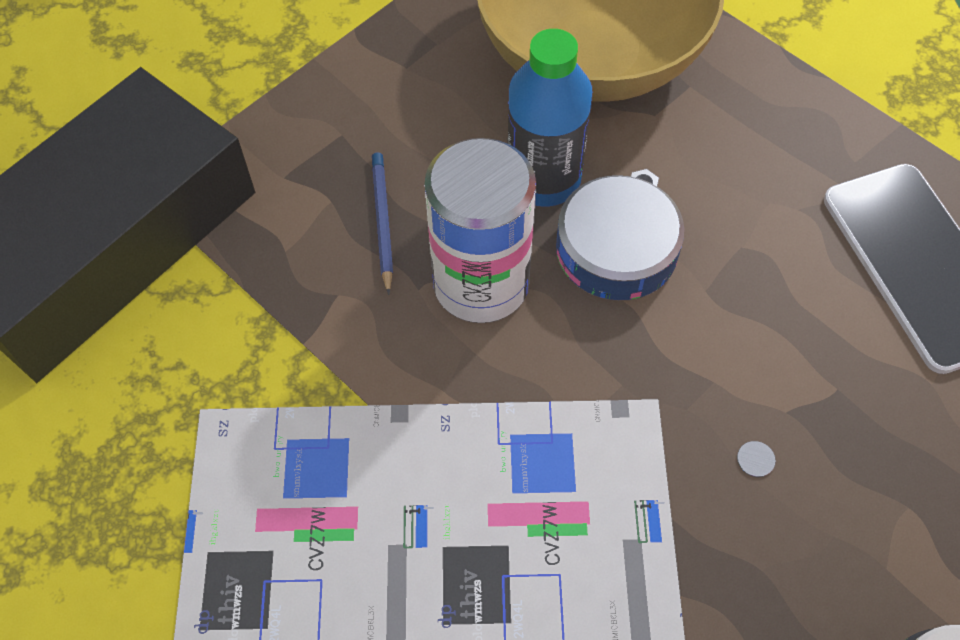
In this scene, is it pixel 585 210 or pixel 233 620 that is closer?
pixel 233 620

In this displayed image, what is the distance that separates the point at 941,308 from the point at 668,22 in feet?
0.986

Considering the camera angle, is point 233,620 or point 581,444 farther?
point 581,444

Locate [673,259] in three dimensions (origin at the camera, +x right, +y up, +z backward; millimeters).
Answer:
(128, 40, -712)

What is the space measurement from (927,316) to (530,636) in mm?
340

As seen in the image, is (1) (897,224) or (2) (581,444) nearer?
(2) (581,444)

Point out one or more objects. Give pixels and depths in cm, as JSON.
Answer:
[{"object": "pencil", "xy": [382, 219], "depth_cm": 75.7}, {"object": "phone", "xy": [907, 255], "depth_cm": 73.9}]

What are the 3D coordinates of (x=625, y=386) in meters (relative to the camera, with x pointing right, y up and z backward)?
(0.095, -0.043, -0.702)

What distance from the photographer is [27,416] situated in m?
0.696

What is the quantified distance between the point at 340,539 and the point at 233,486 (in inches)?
3.03

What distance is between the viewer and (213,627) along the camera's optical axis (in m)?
0.628

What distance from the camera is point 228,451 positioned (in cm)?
68.1

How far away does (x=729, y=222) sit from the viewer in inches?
30.05

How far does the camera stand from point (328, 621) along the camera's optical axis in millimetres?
630

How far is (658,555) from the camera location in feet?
2.124

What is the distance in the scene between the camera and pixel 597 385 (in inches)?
27.65

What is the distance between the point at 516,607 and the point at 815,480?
0.204 metres

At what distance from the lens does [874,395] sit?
0.698 metres
